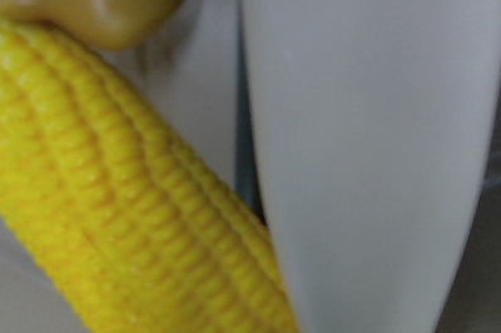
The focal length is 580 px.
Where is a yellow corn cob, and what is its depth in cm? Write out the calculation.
Pixel: (158, 257)
Edges: (48, 272), (190, 152)
Size in the image = √((190 - 48)² + (272 - 152)²) = 186 px
Actual size ≈ 4.3 cm
Depth = focal length · actual size / size in the image = 580 · 4.3 / 186 = 13.4 cm
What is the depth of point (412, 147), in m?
0.112
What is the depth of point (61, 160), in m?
0.122
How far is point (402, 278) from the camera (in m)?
0.119
